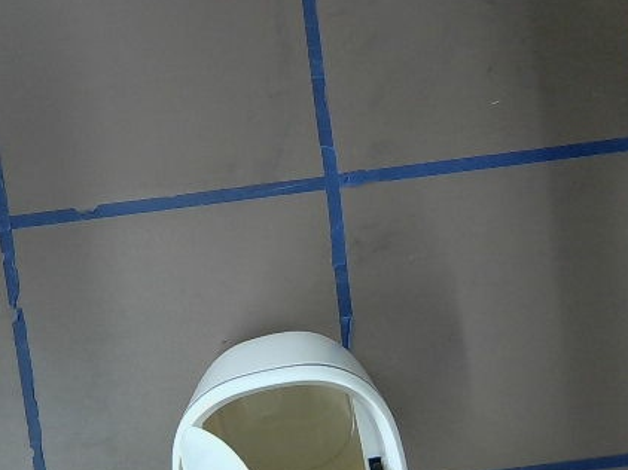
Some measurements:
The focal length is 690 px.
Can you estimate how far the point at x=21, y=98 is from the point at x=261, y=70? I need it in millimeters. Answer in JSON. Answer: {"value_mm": 173}
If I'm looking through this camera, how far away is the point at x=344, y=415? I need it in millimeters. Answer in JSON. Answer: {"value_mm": 515}
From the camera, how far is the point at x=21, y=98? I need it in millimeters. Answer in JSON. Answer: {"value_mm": 482}
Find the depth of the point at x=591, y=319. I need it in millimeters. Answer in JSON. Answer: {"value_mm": 528}
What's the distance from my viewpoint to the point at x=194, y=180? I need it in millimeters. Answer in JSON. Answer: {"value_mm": 498}
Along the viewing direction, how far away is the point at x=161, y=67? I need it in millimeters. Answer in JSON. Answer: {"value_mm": 488}
